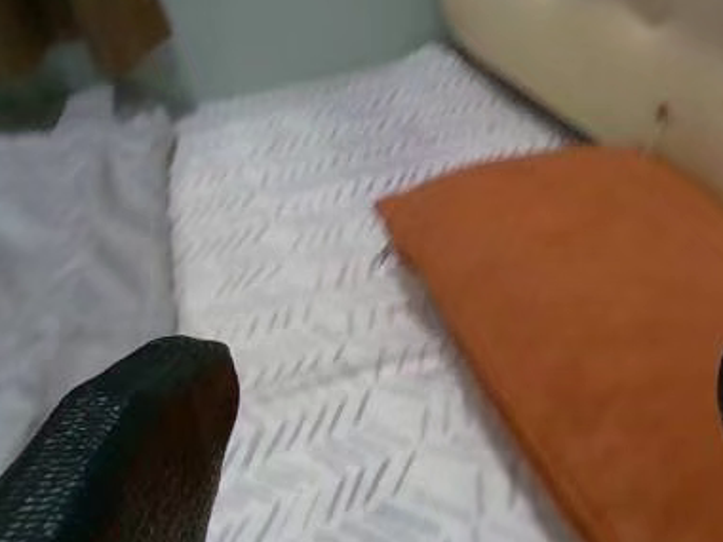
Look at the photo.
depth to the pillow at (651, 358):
0.368 metres
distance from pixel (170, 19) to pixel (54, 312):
0.495 metres
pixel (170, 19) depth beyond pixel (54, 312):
0.355 metres
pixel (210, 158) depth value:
0.895 metres
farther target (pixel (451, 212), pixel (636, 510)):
Pixel (451, 212)
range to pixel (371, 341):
0.583 metres
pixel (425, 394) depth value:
0.524 metres
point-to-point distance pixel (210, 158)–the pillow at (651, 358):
0.635 metres
